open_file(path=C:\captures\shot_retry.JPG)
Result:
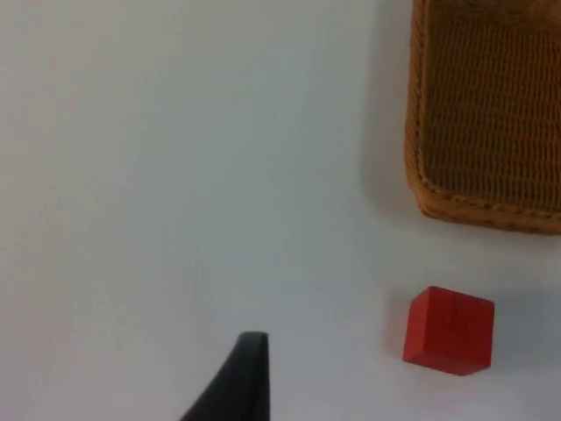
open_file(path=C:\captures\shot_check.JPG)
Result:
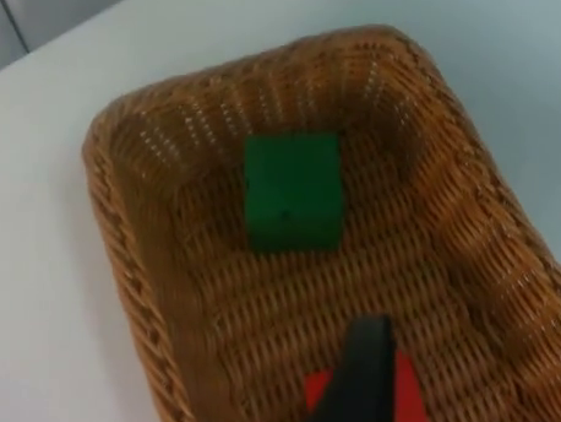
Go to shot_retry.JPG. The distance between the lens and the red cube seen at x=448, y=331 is 15.0 in.
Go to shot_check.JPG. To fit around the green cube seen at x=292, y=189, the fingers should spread 2.0 in.
